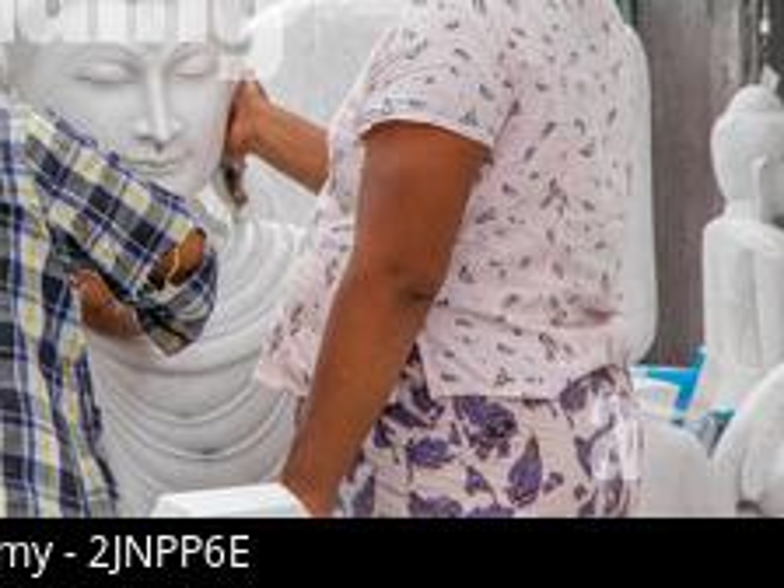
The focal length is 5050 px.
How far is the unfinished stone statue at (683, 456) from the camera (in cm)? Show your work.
Endpoints: (652, 379), (652, 518)
True span ~ 19.4 cm
Span in pixels = 518 - 379 = 139 px
Depth = focal length * true span / span in pixels = 5050 * 19.4 / 139 = 704.8 cm
